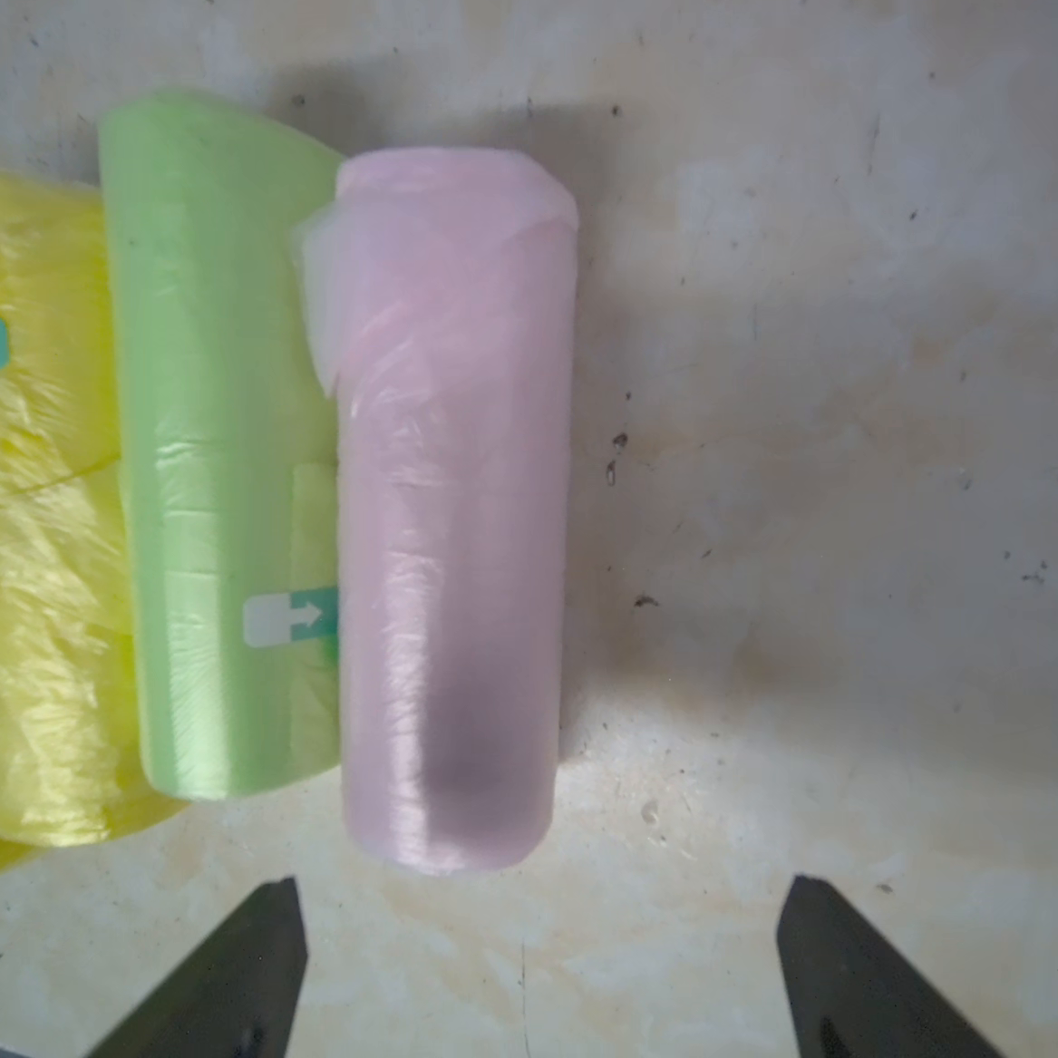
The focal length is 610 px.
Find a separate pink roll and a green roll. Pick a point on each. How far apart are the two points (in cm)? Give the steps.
Separate pink roll: at (441, 251), depth ≈ 10.9 cm
Green roll: at (217, 179), depth ≈ 11.0 cm
Gap across the image ≈ 4.3 cm
Depth gap = 11.0 - 10.9 = 0.1 cm
Distance = sqrt(gap across the image^2 + depth gap^2) = sqrt(4.3^2 + 0.1^2) = 4.3 cm
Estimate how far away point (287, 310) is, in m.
0.119
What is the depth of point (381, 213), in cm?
10.9
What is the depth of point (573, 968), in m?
0.163
